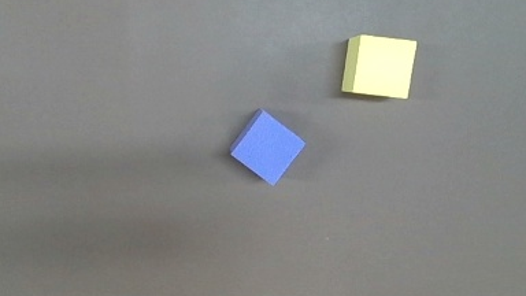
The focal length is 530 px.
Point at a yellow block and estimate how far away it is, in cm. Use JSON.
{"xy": [380, 62], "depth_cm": 56.5}
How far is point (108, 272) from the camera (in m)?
0.68
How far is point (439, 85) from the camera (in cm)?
62.6
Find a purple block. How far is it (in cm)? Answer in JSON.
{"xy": [267, 147], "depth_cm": 58.5}
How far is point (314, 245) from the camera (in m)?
0.66
